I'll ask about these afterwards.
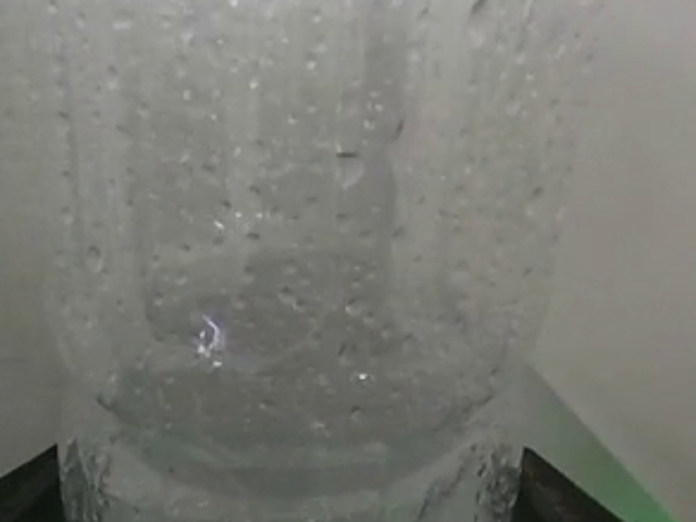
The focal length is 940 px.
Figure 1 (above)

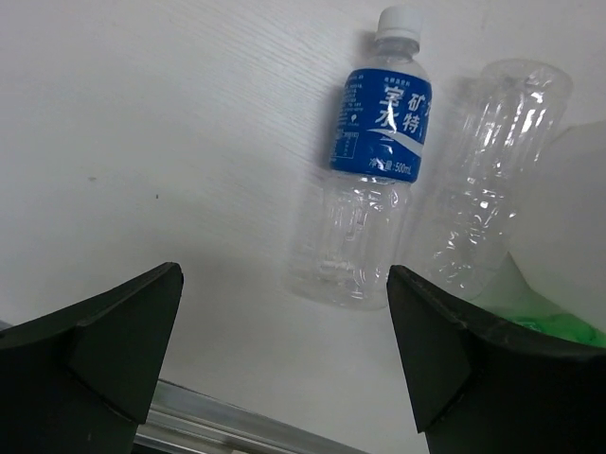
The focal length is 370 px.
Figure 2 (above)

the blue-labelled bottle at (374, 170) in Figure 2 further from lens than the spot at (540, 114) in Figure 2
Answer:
No
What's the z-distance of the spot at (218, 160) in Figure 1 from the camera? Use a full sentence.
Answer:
Relative to the camera, the spot at (218, 160) in Figure 1 sits at a depth of 11.3cm.
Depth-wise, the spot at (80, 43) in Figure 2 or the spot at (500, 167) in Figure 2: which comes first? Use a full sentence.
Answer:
Between the spot at (80, 43) in Figure 2 and the spot at (500, 167) in Figure 2, the one closer to the camera is the spot at (80, 43) in Figure 2.
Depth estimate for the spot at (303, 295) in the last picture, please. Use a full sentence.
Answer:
Seen from the camera, the spot at (303, 295) in the last picture lies at a depth of 31.5cm.
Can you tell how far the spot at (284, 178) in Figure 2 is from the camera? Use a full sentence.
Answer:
From the lens, the spot at (284, 178) in Figure 2 is about 29.4cm away.
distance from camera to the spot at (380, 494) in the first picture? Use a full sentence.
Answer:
The scene depth at the spot at (380, 494) in the first picture is 11.4cm.
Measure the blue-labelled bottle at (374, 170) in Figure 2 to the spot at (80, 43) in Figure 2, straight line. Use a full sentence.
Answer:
Taking depth into account, the blue-labelled bottle at (374, 170) in Figure 2 and the spot at (80, 43) in Figure 2 are 22.3cm apart.
